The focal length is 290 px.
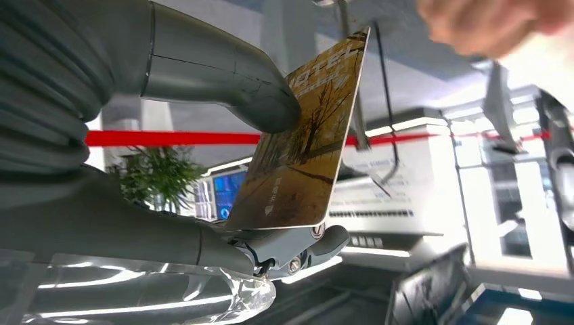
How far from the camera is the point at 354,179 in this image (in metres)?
1.201

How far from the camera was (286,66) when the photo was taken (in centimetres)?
117.6

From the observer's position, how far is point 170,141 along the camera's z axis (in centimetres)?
88.0
